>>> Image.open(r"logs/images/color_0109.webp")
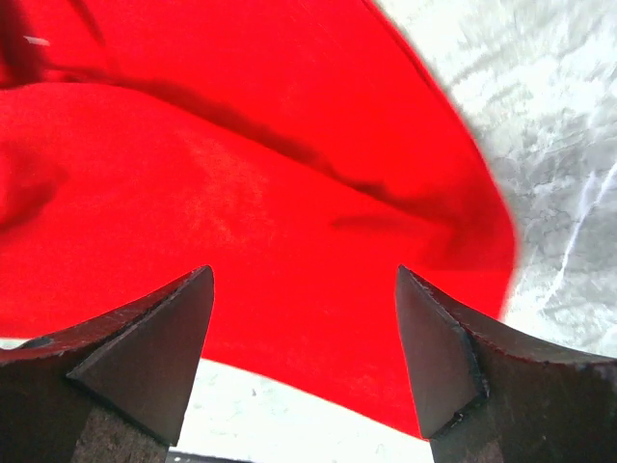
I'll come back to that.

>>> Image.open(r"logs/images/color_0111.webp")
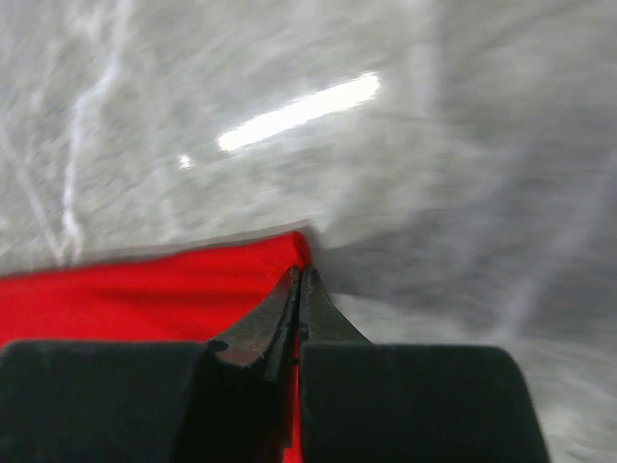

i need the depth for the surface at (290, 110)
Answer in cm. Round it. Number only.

13

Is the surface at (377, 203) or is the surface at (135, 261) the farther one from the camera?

surface at (135, 261)

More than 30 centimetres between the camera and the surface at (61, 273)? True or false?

false

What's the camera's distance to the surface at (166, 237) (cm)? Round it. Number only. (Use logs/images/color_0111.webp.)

18

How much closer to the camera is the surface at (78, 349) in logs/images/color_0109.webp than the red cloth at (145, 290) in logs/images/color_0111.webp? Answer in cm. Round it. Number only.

13

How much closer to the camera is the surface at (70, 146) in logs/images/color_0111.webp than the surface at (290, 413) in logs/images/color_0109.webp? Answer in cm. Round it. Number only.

7

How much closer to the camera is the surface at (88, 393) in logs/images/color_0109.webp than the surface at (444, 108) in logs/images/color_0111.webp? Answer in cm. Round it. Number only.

4

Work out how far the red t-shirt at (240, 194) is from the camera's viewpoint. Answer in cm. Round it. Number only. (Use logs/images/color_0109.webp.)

19

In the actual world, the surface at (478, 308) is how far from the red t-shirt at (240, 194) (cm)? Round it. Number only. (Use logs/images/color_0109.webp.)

13

